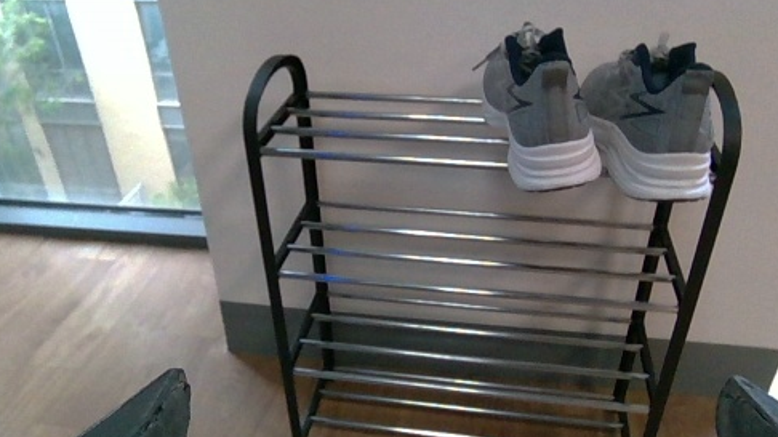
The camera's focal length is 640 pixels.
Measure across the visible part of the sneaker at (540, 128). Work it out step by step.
Real size ≈ 14.8 cm
Edges: (511, 36), (559, 188)
Size in the image = √((559 - 511)² + (188 - 36)²) = 159 px
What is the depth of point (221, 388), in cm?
109.0
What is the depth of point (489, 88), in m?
0.627
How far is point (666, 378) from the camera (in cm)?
70.4
